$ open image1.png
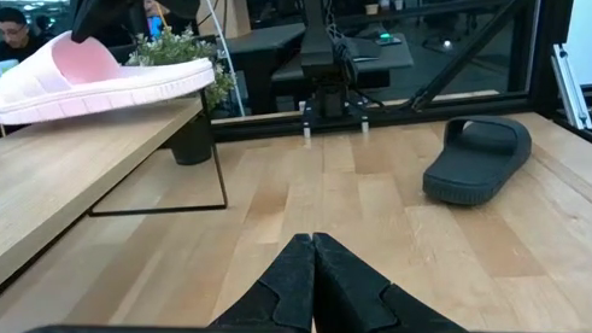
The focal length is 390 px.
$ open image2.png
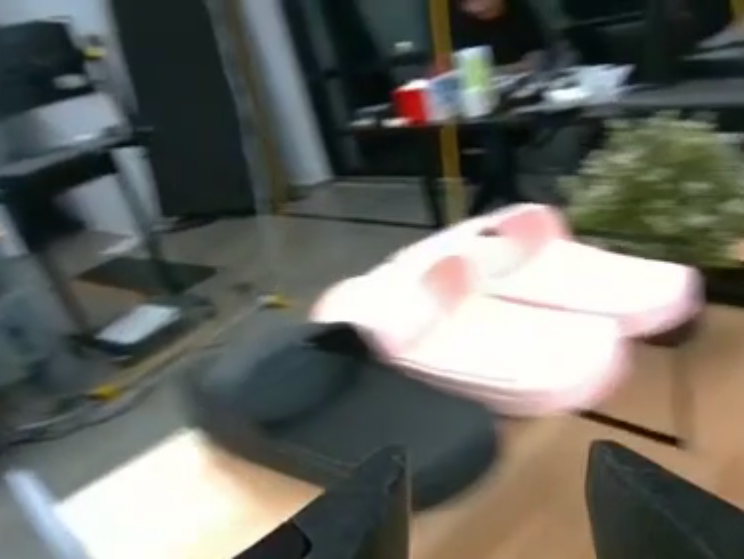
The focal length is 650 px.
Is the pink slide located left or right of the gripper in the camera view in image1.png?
left
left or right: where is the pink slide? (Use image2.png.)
right
